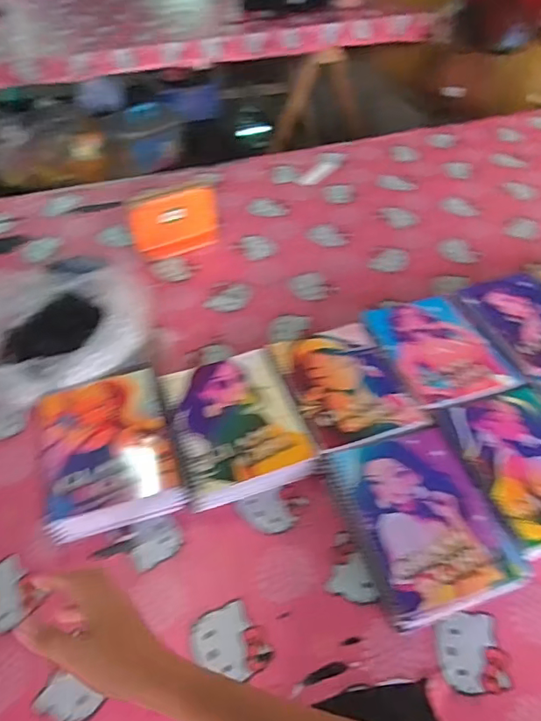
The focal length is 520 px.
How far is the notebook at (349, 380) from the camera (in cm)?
73.0
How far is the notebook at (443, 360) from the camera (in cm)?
77.7
